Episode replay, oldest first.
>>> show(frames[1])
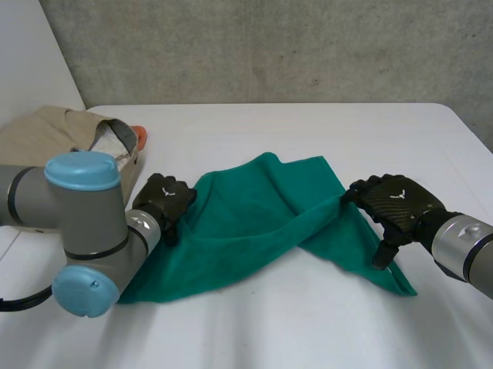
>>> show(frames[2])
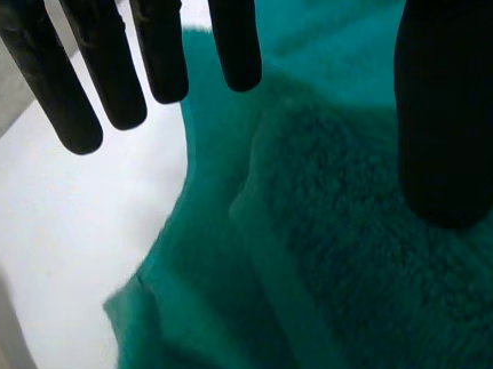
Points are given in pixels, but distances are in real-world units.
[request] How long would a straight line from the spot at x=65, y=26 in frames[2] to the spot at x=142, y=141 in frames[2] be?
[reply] 15.1 in
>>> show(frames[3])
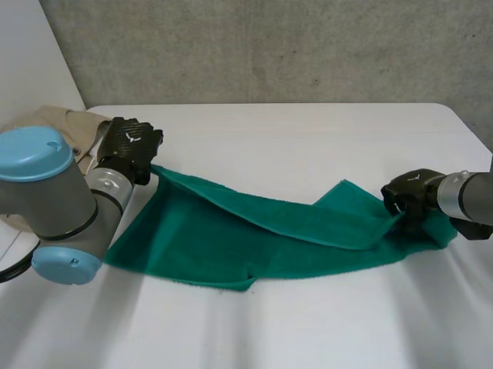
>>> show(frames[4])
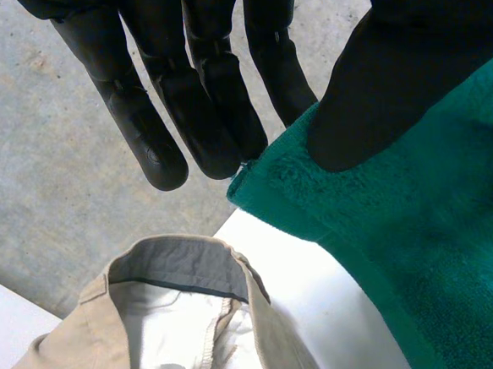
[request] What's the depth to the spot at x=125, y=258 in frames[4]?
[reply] 10.2 in
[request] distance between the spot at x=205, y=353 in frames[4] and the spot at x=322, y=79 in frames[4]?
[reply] 22.1 in
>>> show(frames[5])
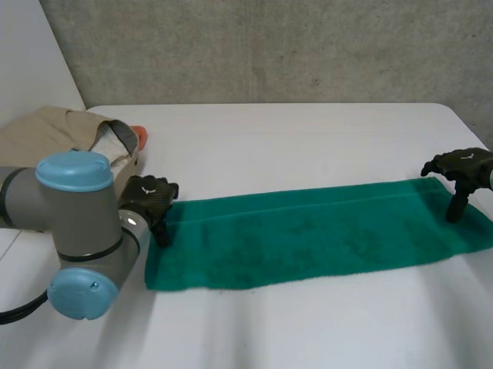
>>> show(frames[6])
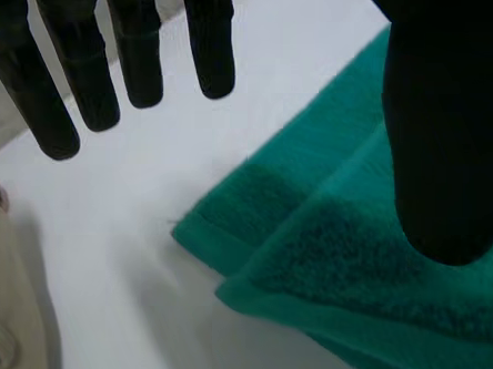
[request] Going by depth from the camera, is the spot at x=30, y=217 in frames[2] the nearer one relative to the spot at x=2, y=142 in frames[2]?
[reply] Yep
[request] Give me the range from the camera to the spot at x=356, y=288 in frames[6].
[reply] 5.6 in
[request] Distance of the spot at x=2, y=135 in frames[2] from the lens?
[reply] 22.8 in
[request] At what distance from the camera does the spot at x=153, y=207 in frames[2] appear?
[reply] 9.6 in
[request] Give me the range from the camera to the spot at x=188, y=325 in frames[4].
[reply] 10.0 in
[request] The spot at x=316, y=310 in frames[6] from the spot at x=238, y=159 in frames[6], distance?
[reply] 4.9 in
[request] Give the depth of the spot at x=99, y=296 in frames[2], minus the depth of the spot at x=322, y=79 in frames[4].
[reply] -16.9 in
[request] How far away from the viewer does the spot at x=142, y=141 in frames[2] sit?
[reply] 11.9 in
